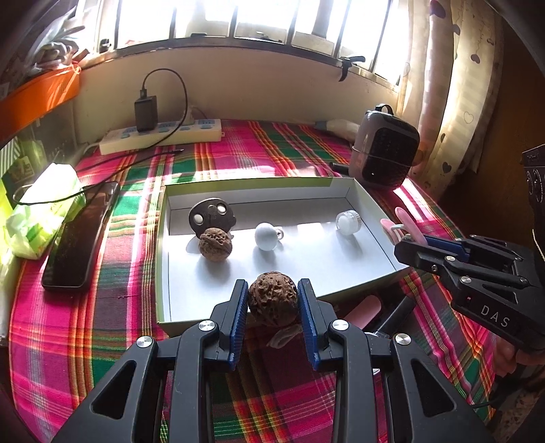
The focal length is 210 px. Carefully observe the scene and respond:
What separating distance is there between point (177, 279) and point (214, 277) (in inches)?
1.27

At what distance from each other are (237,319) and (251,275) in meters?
0.100

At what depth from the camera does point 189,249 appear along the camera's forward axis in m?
0.188

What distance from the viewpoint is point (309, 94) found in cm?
46.5

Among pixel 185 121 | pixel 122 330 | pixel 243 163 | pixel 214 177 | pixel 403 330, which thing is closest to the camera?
pixel 122 330

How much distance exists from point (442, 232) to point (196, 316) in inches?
16.15

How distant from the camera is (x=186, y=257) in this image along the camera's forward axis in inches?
7.15

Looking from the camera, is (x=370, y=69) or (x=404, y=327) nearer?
(x=404, y=327)

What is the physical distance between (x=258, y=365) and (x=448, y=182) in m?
1.029

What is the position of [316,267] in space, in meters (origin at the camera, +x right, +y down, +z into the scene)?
(0.044, 0.035, 0.201)

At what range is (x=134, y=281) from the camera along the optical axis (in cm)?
15.4

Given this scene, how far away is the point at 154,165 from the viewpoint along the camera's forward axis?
283 mm

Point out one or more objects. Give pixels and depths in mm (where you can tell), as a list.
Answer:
- dark key fob (211, 215): 197 mm
- white knob (266, 236): 192 mm
- shallow white box (374, 218): 242 mm
- small clear jar (347, 222)
- pink stick (407, 224): 138 mm
- dark phone (81, 238)

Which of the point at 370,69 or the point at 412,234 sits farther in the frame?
the point at 370,69

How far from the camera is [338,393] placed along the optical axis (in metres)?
0.048

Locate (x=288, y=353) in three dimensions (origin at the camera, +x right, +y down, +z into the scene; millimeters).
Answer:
(12, 93, 141)

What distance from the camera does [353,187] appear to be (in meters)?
0.273

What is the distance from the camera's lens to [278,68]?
0.397m
